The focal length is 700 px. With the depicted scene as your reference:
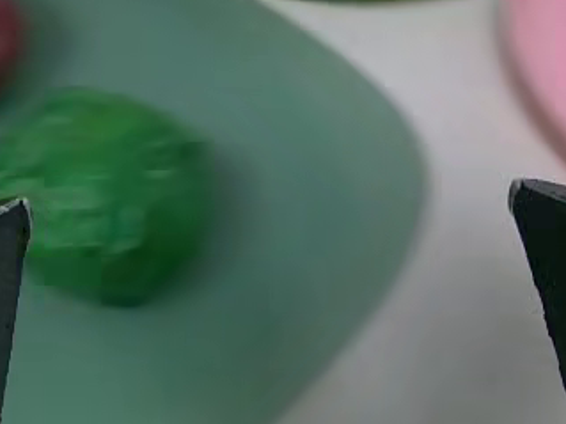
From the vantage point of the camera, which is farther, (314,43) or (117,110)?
(314,43)

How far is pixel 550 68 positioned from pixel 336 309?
12.8 cm

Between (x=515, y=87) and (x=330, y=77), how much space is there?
0.066m

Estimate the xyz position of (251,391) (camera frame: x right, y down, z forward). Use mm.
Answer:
(-9, 47, 187)

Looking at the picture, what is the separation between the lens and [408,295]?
0.209 m

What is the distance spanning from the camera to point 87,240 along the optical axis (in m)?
0.160

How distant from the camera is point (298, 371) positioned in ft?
0.629

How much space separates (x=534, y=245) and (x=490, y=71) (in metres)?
0.180

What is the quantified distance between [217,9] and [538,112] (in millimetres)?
125

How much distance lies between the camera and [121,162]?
165 millimetres

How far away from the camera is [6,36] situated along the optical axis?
8.35 inches

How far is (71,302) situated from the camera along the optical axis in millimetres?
197

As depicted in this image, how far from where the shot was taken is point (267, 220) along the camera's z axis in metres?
0.217

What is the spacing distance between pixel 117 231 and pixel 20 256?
0.066m

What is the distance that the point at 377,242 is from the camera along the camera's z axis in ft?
0.713

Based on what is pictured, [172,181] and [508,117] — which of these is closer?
[172,181]

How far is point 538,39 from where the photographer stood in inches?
10.57

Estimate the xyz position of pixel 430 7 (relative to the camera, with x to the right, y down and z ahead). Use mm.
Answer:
(58, -81, 281)

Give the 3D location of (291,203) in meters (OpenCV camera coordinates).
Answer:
(0.002, -0.003, 0.221)

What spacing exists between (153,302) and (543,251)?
0.126 meters
